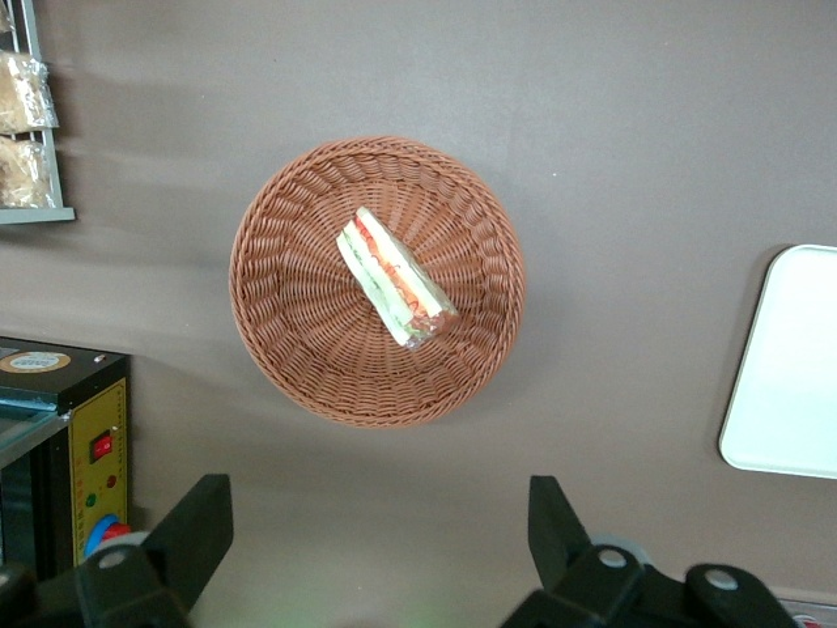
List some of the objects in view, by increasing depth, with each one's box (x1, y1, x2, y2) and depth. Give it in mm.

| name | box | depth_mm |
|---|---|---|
| wrapped sandwich | [336, 207, 459, 349] | 433 |
| black and yellow machine | [0, 336, 129, 580] | 491 |
| brown wicker basket | [230, 136, 524, 428] | 552 |
| white tray | [719, 245, 837, 479] | 581 |

